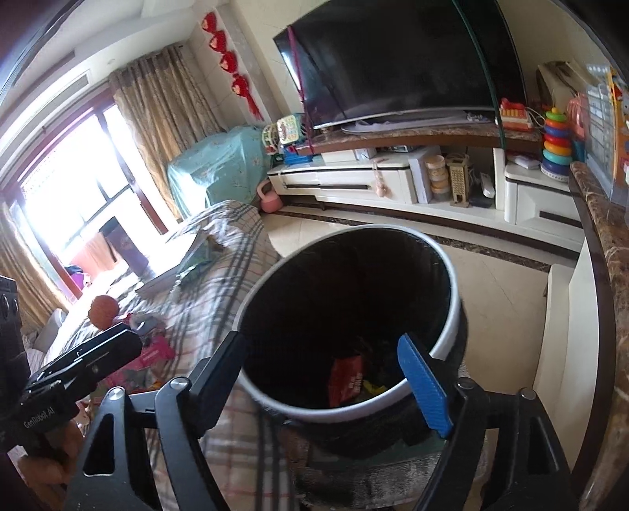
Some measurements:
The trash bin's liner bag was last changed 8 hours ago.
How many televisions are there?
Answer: one
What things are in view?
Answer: trash bin, television, TV cabinet, stacking rings, curtains, plaid cloth, orange ball, red hanging decoration
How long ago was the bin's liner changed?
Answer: 8 hours ago
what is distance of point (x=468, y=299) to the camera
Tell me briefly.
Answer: Point (x=468, y=299) lies at roughly 68.6 cm from the camera.
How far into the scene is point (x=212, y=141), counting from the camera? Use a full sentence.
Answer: From where the picture was taken, point (x=212, y=141) is about 186.6 cm away.
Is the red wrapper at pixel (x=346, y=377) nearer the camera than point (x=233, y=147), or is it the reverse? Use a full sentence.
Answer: Comparing the red wrapper at pixel (x=346, y=377) with point (x=233, y=147), the nearer to the camera is the red wrapper at pixel (x=346, y=377).
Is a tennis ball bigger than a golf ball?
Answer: Yes, a tennis ball is bigger than a golf ball.
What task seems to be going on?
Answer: putting trash in a bin
